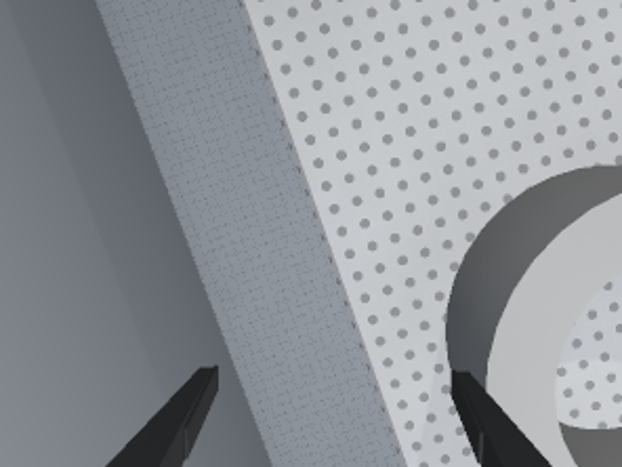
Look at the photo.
Of the spot at pixel 38,152 and the spot at pixel 211,184, which sits deeper in the scene? Answer: The spot at pixel 211,184
Range to the spot at pixel 51,80, in cm? Answer: 74.0 cm
Please tell me the depth of the spot at pixel 85,202 as seen from the camera. (in cm) Answer: 72.5 cm
Would you say the spot at pixel 106,272 sits under 57 cm away from the camera? Yes or no? Answer: No
What's the distance from my viewpoint to the spot at pixel 284,45, in cm? Answer: 18.2 cm
Determine the distance from the spot at pixel 284,45 to the spot at pixel 51,80. (in cm) Answer: 66.0 cm
